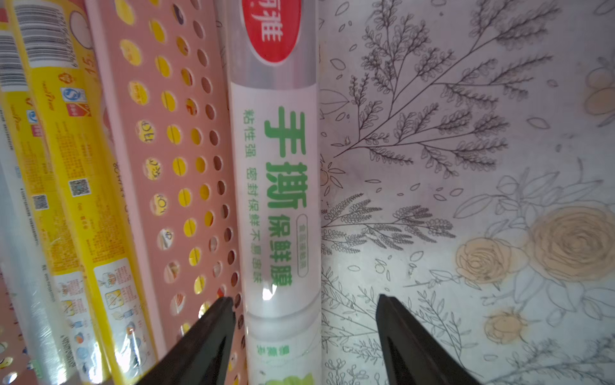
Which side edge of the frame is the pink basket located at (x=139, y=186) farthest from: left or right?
right
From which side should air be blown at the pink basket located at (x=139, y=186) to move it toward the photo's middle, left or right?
left
